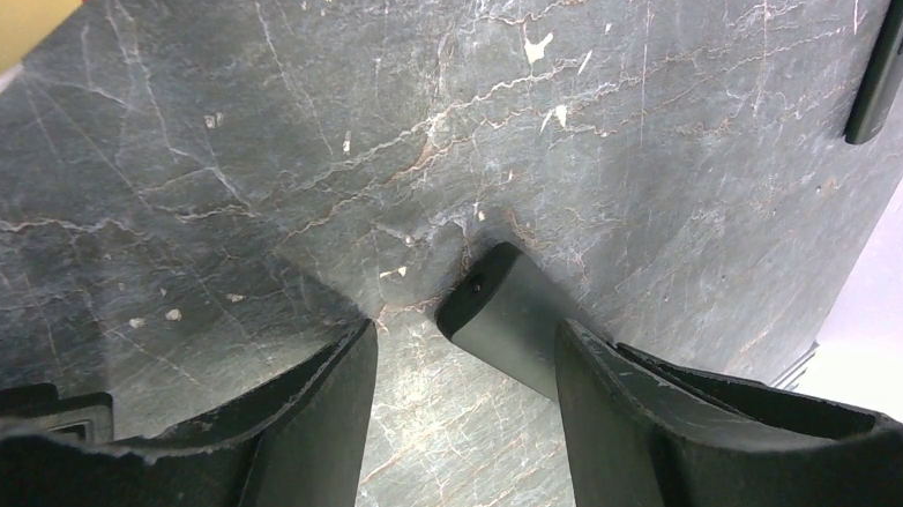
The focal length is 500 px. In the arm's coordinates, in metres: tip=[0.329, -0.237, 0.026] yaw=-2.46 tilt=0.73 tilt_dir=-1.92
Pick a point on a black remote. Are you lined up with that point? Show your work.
Black remote: pixel (892, 57)
Spot straight below the gripper: (428, 301)
Error right in the picture ≈ 0.337 m
Error up in the picture ≈ 0.047 m
Picture right, in the arm's axes = (cos(yaw), sin(yaw)) = (cos(-2.46), sin(-2.46)) = (-0.777, -0.630)
Picture up, in the arm's axes = (-sin(yaw), cos(yaw)) = (0.630, -0.777)
Move = error right × picture right + error up × picture up = 0.337 × (-0.777, -0.630) + 0.047 × (0.630, -0.777) = (-0.232, -0.249) m
Goal = tip + move = (0.329, -0.237) + (-0.232, -0.249) = (0.097, -0.486) m
Length of the move = √((-0.232)² + (-0.249)²) = 0.340 m
Lined up (within 0.02 m)? 0.340 ≥ 0.02, so no
